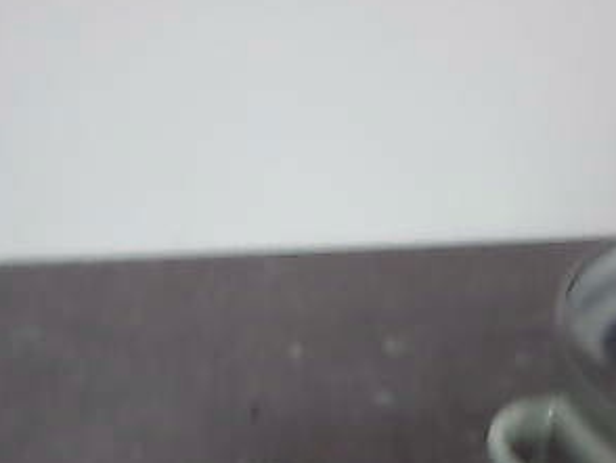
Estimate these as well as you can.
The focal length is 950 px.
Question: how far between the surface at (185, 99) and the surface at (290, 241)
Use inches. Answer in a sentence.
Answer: A straight line from the surface at (185, 99) to the surface at (290, 241) would be 6.0 in long.

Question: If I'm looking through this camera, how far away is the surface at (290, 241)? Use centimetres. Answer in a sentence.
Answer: Measured from the camera, the surface at (290, 241) is 83.3 cm away.

